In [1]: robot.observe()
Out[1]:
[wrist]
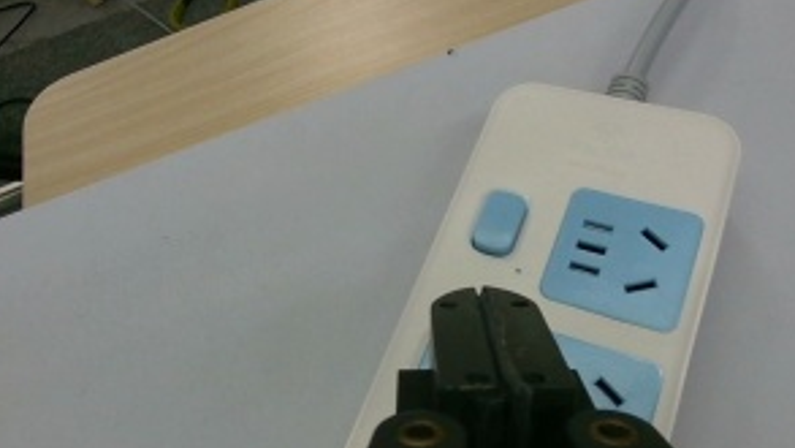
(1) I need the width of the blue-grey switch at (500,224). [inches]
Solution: 0.5 inches
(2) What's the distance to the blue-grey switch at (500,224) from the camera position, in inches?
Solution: 6.2 inches
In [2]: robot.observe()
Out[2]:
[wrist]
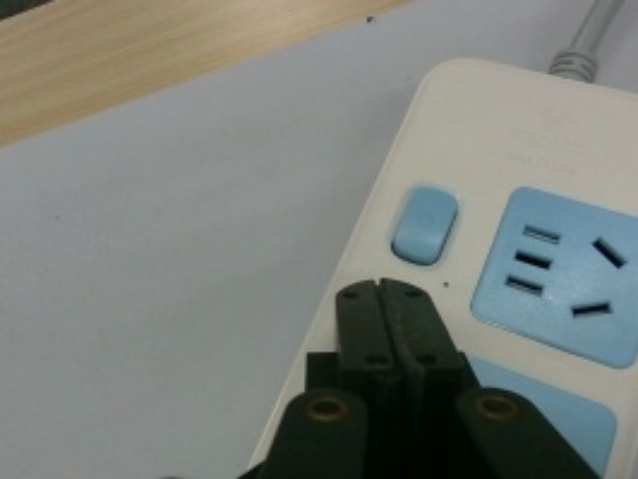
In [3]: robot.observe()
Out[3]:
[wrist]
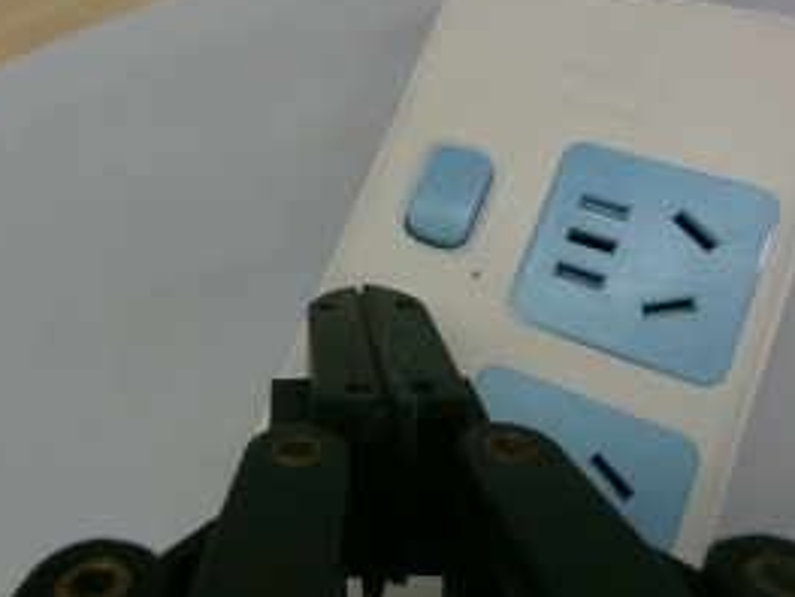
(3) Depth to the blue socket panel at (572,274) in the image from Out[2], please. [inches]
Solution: 4.4 inches
